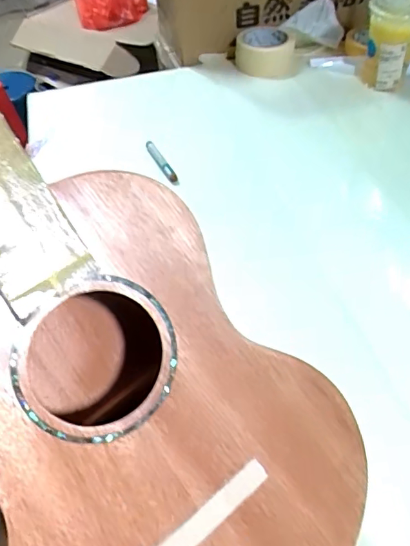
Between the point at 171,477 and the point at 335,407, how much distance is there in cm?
11.3

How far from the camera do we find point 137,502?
9.87 inches

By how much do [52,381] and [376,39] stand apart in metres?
0.679

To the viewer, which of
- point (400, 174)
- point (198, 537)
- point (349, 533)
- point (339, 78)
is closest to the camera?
point (198, 537)

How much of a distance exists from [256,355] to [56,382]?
0.131 m

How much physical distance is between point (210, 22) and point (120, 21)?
305mm

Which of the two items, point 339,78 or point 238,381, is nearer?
point 238,381

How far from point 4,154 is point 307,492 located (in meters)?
0.257

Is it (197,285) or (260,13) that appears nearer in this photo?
(197,285)

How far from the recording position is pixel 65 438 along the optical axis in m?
0.237

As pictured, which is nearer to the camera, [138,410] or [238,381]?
[138,410]

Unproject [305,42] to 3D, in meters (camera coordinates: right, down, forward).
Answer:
(0.177, -0.407, 0.851)

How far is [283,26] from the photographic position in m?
0.826

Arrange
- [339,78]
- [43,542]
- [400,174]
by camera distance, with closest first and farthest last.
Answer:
1. [43,542]
2. [400,174]
3. [339,78]

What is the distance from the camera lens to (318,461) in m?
0.300

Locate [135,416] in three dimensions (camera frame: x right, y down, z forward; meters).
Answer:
(-0.037, 0.075, 0.252)

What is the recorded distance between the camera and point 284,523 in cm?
28.9

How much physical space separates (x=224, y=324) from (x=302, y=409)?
7.5 cm

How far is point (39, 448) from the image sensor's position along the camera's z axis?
0.760 feet

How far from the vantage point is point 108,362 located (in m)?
0.322

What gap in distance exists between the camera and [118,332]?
32.3cm

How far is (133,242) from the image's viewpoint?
254 millimetres

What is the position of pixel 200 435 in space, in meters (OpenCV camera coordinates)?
(-0.002, 0.091, 0.268)
